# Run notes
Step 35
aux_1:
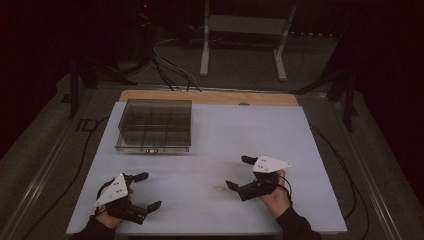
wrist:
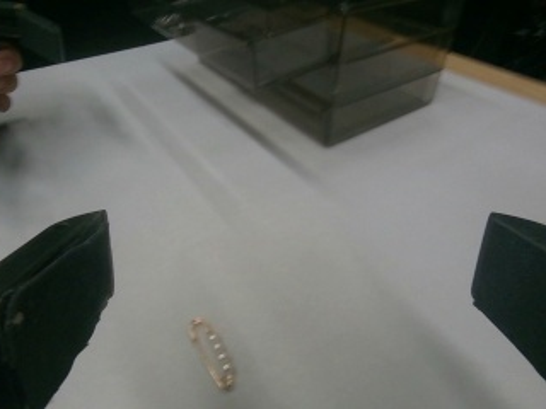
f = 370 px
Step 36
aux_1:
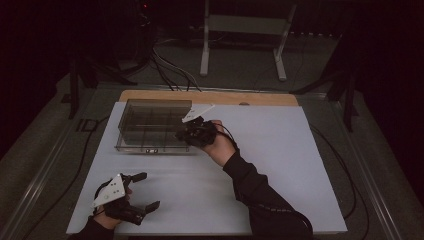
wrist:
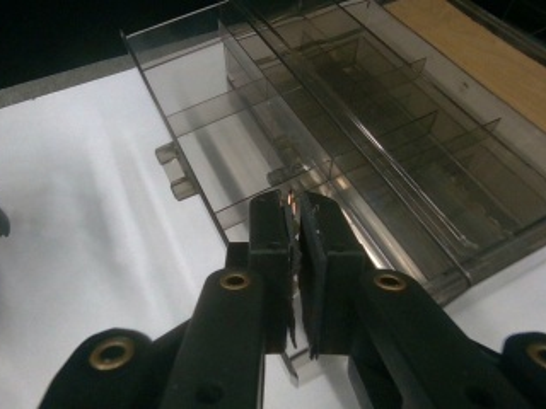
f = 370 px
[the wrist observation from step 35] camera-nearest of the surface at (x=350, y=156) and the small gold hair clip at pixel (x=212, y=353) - The small gold hair clip at pixel (x=212, y=353).
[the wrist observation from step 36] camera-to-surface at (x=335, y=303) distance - 7.7 cm.
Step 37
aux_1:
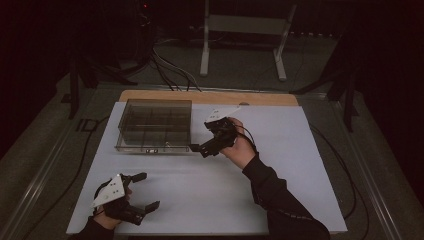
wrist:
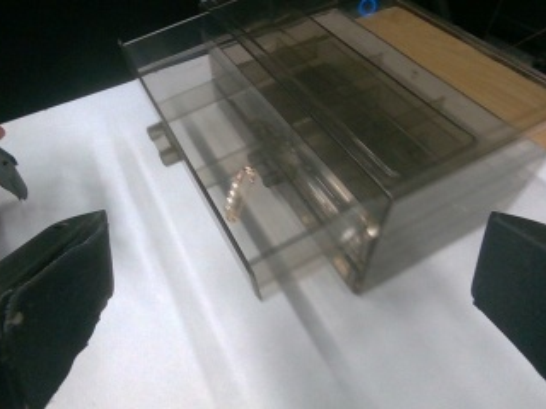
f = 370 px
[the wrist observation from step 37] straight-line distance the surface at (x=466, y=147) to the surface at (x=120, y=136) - 29.5 cm.
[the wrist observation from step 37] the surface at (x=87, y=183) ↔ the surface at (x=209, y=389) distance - 20.5 cm.
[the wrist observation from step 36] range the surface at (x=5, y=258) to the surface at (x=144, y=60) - 16.7 cm.
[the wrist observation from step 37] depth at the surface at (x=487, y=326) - 23.5 cm.
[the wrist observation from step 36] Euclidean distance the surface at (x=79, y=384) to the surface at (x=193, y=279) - 19.6 cm.
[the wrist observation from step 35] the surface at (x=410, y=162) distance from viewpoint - 29.2 cm.
